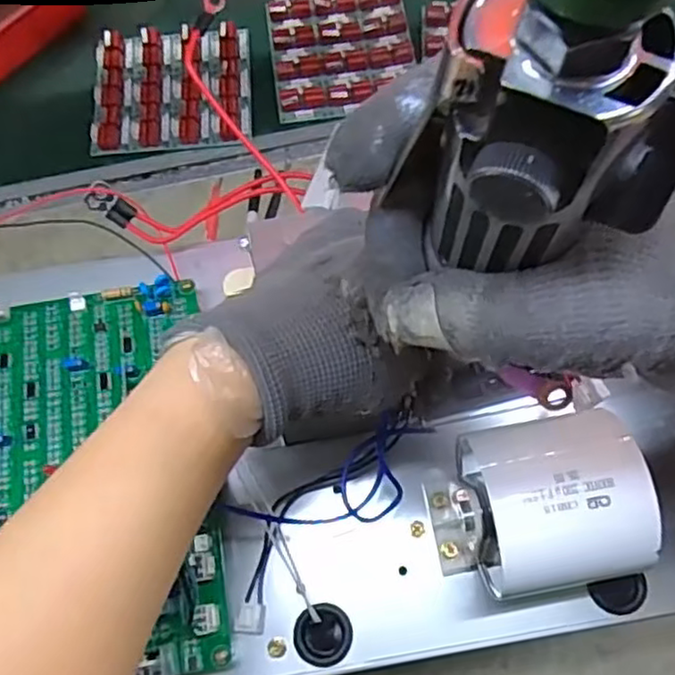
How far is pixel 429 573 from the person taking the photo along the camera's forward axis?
36.0 cm

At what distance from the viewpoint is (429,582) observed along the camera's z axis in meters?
0.36

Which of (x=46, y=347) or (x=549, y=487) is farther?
(x=46, y=347)

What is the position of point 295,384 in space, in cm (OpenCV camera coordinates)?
(-1.5, 1.7, 24.6)

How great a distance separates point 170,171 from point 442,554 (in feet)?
1.84

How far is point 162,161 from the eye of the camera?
2.501 feet

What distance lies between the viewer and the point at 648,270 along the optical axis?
0.564ft

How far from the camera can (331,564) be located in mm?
360

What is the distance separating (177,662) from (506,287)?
0.27m

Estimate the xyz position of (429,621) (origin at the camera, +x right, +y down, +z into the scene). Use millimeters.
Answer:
(48, 149, 353)

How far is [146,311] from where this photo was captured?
391 mm

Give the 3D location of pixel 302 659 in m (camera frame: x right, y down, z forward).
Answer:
(-0.018, 0.166, 0.346)

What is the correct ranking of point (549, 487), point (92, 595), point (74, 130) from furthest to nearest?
point (74, 130) > point (549, 487) > point (92, 595)

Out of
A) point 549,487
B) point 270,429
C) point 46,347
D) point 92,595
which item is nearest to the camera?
point 92,595

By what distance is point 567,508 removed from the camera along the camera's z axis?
0.954 feet

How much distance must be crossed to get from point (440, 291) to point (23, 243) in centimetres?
66.0

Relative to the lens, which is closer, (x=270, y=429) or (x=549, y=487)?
(x=270, y=429)

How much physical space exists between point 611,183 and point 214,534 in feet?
0.91

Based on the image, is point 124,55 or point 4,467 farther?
point 124,55

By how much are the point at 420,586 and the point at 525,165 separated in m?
0.28

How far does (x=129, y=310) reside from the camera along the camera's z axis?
0.40m

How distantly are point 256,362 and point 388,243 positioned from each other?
0.228ft

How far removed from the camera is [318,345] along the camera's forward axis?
9.85 inches
